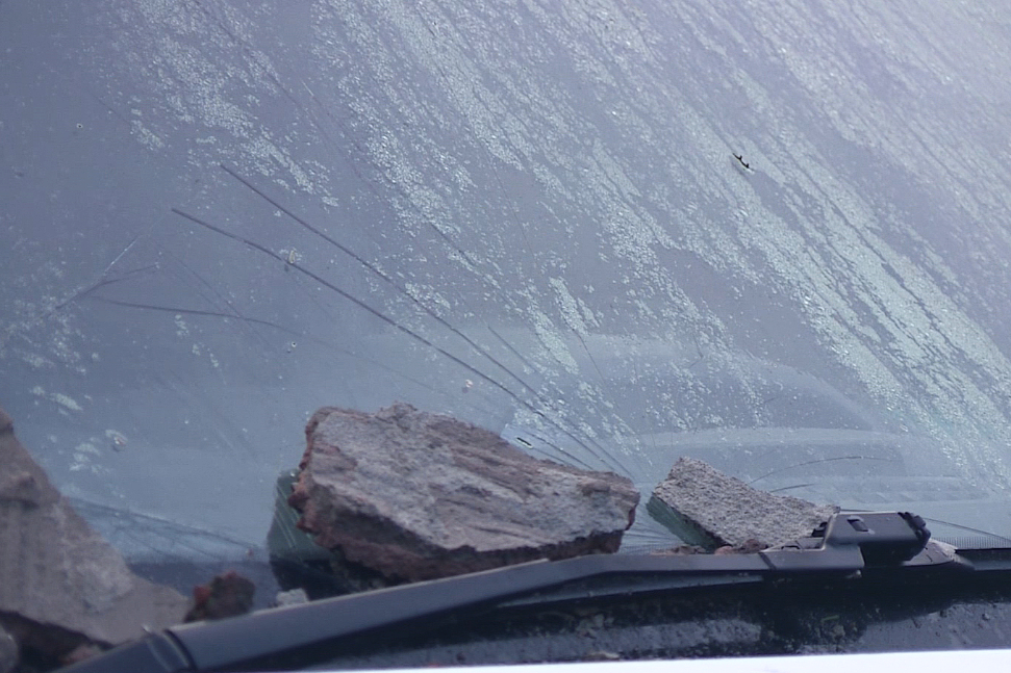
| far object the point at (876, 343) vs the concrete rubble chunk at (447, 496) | The point at (876, 343) |
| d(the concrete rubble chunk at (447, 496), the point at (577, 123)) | 0.310 metres |
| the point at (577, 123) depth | 0.931 metres |
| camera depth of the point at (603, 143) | 0.925 metres |
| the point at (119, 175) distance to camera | 0.789 metres |
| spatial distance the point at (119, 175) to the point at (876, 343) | 0.464 metres |
